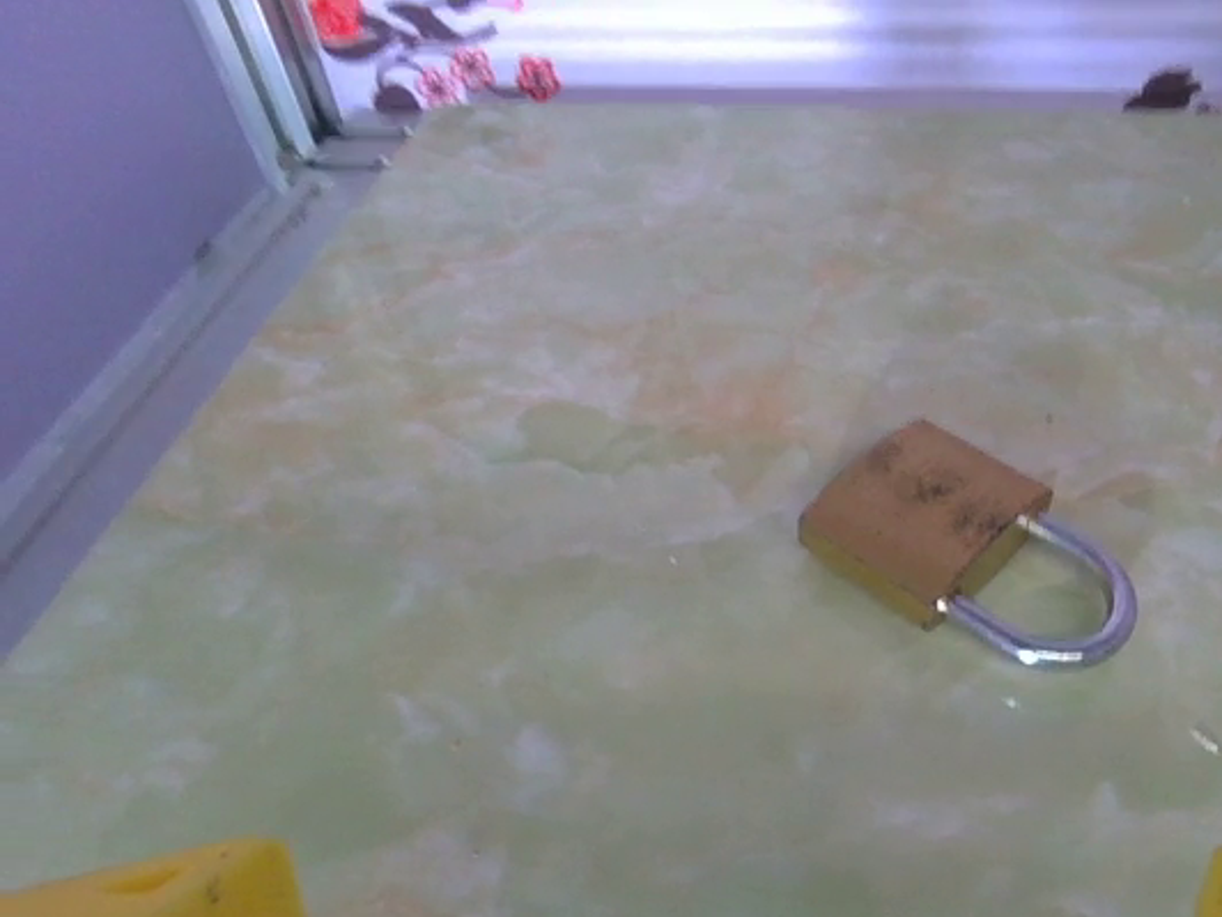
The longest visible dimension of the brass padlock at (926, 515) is 7cm.
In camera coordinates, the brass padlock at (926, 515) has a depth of 21cm.
